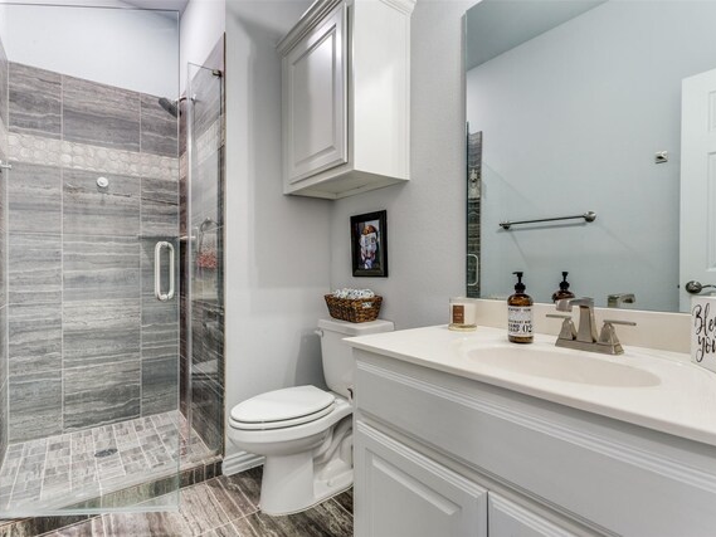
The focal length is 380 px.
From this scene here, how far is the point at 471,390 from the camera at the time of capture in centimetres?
81

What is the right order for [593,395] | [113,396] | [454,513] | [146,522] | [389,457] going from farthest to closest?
[113,396]
[146,522]
[389,457]
[454,513]
[593,395]

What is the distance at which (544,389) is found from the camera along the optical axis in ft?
2.21

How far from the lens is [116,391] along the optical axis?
1978 mm

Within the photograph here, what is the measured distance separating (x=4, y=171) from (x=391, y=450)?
2.03 meters

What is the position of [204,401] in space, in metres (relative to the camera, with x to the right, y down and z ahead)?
(-0.83, 0.72, 2.07)

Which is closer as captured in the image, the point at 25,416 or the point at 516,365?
the point at 516,365

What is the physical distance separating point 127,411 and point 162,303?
2.00ft

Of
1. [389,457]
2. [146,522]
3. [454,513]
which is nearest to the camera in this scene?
[454,513]

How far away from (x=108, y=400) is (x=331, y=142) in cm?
173

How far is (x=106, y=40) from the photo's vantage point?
2008 mm

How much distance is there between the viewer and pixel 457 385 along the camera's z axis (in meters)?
0.84

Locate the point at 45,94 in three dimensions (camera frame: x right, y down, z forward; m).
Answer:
(-1.48, -0.83, 1.84)

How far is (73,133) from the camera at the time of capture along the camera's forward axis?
1.88 meters

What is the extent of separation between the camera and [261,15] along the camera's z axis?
6.76 feet

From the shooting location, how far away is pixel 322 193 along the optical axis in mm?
2115

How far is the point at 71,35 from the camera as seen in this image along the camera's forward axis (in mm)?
1907

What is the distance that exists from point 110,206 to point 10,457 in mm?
1212

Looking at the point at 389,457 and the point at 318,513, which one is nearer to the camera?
the point at 389,457

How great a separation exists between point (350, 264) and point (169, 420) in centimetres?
124

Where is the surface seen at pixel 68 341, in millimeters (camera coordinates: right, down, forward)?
(-1419, 358, 1896)

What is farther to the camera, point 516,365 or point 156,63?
point 156,63

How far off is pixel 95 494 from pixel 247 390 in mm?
720
